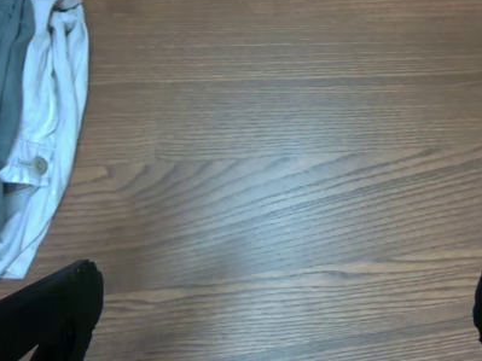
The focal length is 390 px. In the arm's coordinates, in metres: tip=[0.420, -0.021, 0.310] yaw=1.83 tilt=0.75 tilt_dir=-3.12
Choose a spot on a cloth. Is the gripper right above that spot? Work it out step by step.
Cloth: at (39, 168)
Spot straight below the gripper: (220, 258)
Offset right in the image ≈ -0.167 m
Offset up in the image ≈ 0.075 m
Image right, in the arm's axes = (cos(yaw), sin(yaw)) = (cos(1.83), sin(1.83)) = (-0.256, 0.967)
Image up, in the arm's axes = (-sin(yaw), cos(yaw)) = (-0.967, -0.256)
Move = offset right * image right + offset up * image up = -0.167 * (-0.256, 0.967) + 0.075 * (-0.967, -0.256) = (-0.030, -0.181) m
Goal = tip + move = (0.420, -0.021) + (-0.030, -0.181) = (0.390, -0.202) m
Length of the move = sqrt((-0.030)^2 + (-0.181)^2) = 0.183 m
Lined up (within 0.02 m)? 0.183 >= 0.02, so no
